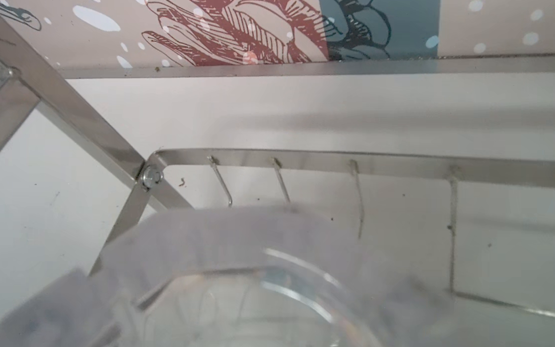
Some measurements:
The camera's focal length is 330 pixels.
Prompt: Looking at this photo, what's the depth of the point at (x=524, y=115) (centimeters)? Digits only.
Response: 20.7

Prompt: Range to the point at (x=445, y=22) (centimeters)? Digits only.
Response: 25.3

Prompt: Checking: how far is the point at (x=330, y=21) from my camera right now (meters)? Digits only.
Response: 0.284

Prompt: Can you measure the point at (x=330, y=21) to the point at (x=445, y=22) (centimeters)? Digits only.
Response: 8.6

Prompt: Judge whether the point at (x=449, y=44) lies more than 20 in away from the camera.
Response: nope

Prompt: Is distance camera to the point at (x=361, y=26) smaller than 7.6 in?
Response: nope

